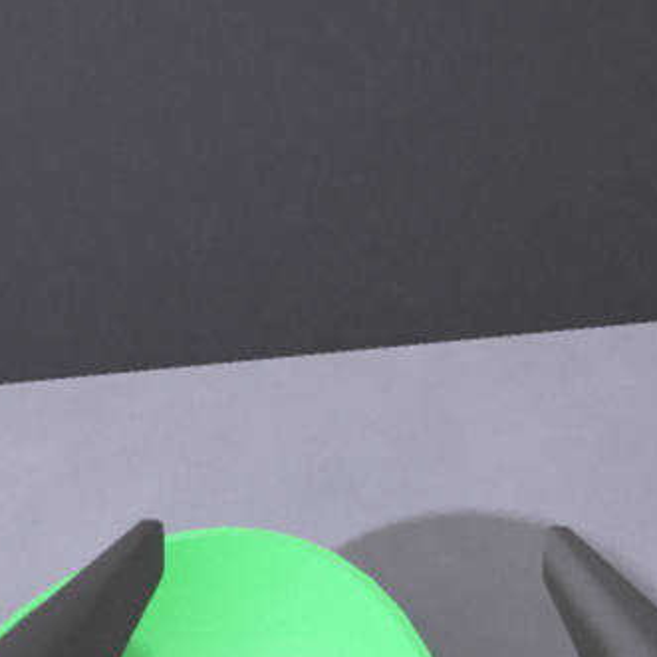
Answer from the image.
- depth at the surface at <505, 322> (inches): 22.9
- depth at the surface at <554, 276> (inches): 21.5
- distance camera to the surface at <530, 572> (inches): 10.1
